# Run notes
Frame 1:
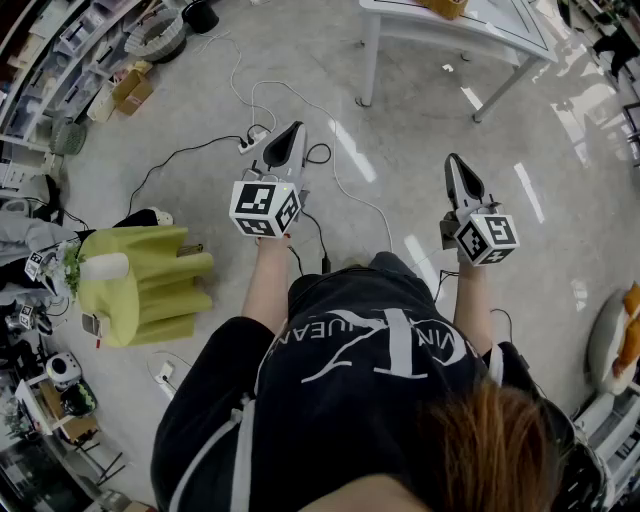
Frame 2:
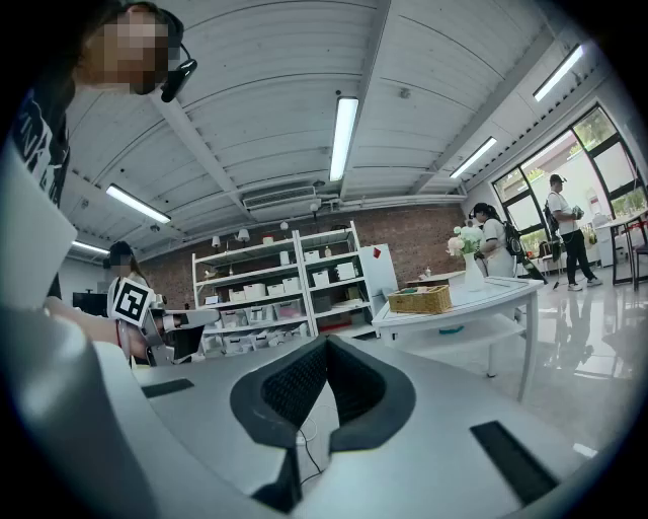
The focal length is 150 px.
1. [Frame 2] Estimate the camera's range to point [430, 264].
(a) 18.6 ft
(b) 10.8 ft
(b) 10.8 ft
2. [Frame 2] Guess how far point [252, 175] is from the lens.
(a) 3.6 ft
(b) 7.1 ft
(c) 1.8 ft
(b) 7.1 ft
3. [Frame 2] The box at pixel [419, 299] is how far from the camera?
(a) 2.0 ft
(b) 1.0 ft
(a) 2.0 ft
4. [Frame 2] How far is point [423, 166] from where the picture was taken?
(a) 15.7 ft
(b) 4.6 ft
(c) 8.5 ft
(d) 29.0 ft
(c) 8.5 ft
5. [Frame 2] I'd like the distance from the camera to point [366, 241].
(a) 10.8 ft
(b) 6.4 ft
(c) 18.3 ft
(a) 10.8 ft
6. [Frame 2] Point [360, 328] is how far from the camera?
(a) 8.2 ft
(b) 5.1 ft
(a) 8.2 ft
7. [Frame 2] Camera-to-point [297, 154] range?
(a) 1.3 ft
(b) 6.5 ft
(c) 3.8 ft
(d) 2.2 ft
(b) 6.5 ft
